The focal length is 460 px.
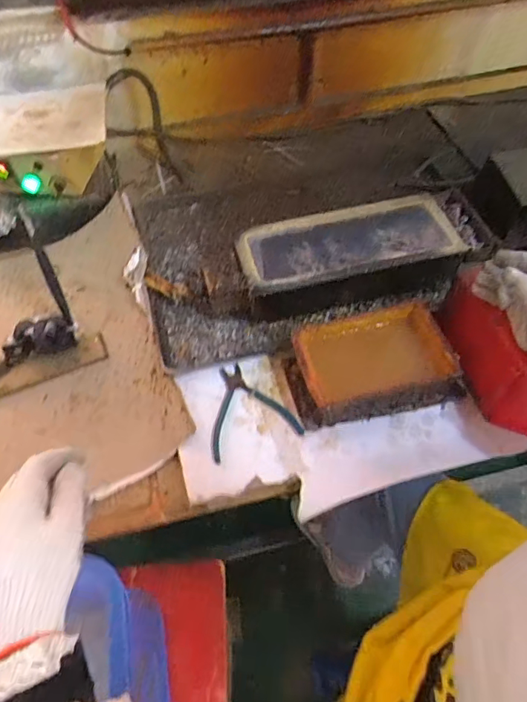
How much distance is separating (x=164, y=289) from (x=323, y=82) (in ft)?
2.581

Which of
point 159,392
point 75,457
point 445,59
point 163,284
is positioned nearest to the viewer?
point 75,457

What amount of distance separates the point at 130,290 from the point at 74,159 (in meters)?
0.288

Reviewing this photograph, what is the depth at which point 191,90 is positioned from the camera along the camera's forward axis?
1.129 metres

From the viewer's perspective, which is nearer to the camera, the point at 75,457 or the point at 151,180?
the point at 75,457

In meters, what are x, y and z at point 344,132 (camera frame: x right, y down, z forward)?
(0.196, -0.532, 1.115)

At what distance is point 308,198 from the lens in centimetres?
93.6

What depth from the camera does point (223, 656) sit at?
1.848 ft

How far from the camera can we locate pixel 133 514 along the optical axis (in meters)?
0.606

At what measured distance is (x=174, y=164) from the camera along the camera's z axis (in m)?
1.042

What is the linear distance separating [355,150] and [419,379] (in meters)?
0.728

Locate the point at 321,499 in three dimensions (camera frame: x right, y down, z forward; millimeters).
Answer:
(72, 184, 567)

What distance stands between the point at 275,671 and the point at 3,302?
93.1cm

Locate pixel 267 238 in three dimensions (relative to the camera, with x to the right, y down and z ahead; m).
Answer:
(0.006, -0.182, 0.742)

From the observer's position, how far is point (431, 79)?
1.164m

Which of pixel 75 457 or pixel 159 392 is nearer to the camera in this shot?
pixel 75 457

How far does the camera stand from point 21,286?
2.732ft

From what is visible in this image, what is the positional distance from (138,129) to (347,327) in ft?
2.392

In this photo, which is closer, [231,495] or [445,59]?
[231,495]

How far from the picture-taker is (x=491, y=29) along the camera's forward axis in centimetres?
104.0

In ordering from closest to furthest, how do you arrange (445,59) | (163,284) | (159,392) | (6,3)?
(159,392) < (163,284) < (6,3) < (445,59)

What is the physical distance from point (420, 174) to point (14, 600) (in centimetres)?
98.9

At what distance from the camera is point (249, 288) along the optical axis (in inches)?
27.12
